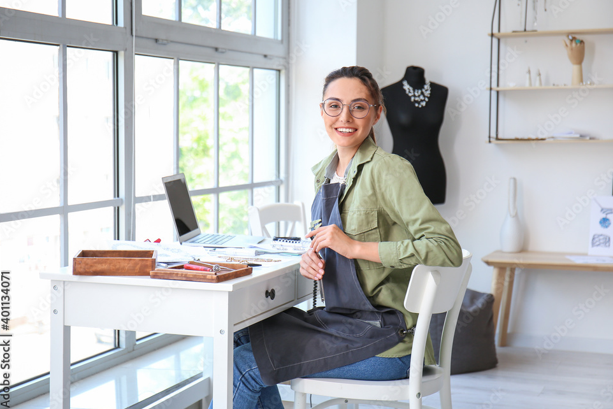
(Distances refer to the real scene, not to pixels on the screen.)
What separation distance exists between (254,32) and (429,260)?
7.24 feet

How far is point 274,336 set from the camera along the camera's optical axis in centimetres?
170

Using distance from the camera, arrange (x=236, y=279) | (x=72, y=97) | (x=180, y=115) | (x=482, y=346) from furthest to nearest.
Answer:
(x=482, y=346) > (x=180, y=115) > (x=72, y=97) > (x=236, y=279)

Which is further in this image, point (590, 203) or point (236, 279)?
point (590, 203)

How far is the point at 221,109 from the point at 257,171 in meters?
0.49

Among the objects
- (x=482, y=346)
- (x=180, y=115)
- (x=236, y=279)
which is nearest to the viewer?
(x=236, y=279)

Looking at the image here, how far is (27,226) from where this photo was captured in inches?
81.8

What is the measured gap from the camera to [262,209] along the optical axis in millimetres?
2688

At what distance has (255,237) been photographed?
7.49 ft

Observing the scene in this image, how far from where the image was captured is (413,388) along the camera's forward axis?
5.41ft

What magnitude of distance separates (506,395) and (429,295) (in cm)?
166

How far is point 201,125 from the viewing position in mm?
2983

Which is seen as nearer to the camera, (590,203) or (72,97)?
(72,97)

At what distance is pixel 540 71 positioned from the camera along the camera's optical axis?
3.81m

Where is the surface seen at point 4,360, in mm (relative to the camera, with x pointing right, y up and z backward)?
(-943, -487, -2024)

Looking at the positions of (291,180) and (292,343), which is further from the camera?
(291,180)

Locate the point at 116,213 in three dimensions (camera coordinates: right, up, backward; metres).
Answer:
(-0.73, -0.04, -2.48)

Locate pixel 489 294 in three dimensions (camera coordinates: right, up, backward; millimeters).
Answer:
(989, -483, -3485)

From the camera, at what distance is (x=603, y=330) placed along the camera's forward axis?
3788 mm

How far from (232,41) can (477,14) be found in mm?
1624

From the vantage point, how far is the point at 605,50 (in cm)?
367

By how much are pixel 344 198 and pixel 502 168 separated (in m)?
2.43

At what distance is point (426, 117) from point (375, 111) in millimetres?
1999
